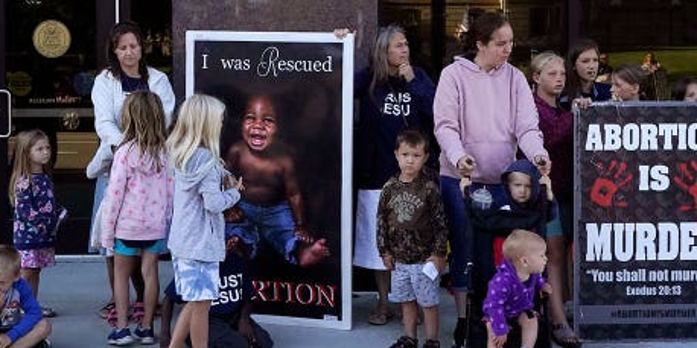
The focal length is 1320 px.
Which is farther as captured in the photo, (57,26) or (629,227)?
(57,26)

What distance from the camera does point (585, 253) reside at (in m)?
6.96

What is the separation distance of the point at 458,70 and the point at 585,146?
0.77 meters

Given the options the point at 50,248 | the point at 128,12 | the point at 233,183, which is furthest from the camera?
the point at 128,12

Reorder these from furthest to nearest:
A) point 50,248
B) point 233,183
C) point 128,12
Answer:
point 128,12
point 50,248
point 233,183

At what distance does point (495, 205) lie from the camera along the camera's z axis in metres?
6.38

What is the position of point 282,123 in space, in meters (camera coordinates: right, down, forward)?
(-0.37, -0.28, 7.32)

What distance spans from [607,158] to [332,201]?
153 centimetres

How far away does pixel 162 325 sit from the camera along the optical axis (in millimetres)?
6814

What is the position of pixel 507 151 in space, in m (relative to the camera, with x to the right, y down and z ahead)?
(0.83, -0.12, 6.85)

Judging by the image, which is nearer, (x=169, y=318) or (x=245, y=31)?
(x=169, y=318)

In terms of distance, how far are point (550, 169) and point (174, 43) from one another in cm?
274

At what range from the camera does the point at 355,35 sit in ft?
26.4

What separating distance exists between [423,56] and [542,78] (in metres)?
2.04

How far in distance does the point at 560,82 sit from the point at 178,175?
2.20 meters

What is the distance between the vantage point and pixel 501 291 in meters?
6.05

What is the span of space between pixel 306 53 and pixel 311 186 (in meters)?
0.73

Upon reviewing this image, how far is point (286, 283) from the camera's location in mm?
7412

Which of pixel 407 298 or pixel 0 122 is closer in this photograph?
pixel 407 298

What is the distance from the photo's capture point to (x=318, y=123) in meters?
7.31

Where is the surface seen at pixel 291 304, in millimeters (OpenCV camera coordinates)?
(-321, 737, 7424)

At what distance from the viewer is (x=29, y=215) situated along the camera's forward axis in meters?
7.34

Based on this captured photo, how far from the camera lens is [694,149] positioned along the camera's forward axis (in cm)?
692
